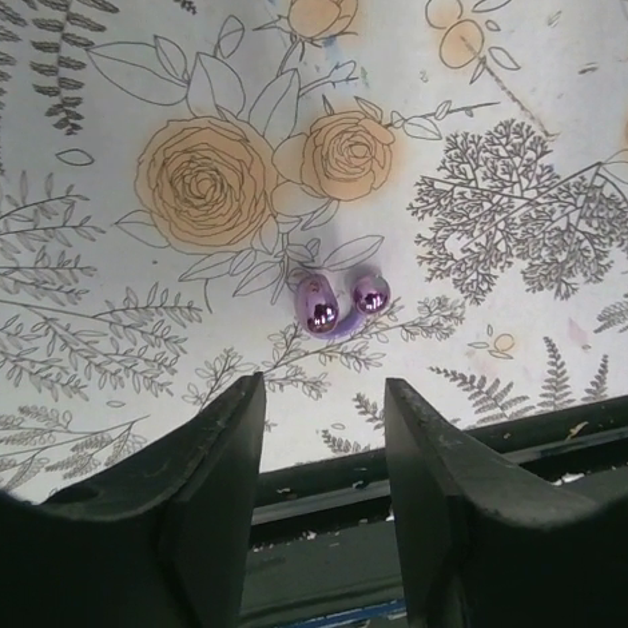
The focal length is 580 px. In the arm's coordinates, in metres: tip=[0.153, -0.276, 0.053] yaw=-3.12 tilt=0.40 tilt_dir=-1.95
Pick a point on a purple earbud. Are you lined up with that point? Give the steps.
Purple earbud: pixel (325, 324)
Spot straight below the gripper: (304, 315)
Error right in the picture ≈ 0.007 m
Error up in the picture ≈ -0.003 m
Picture right, in the arm's axes = (cos(yaw), sin(yaw)) = (cos(-3.12), sin(-3.12)) = (-1.000, -0.022)
Picture up, in the arm's axes = (-sin(yaw), cos(yaw)) = (0.022, -1.000)
Move = error right × picture right + error up × picture up = 0.007 × (-1.000, -0.022) + (-0.003) × (0.022, -1.000) = (-0.007, 0.003) m
Goal = tip + move = (0.153, -0.276) + (-0.007, 0.003) = (0.146, -0.273) m
Distance to move = √((-0.007)² + 0.003²) = 0.008 m
Lined up (within 0.02 m)? 0.008 < 0.02, so yes
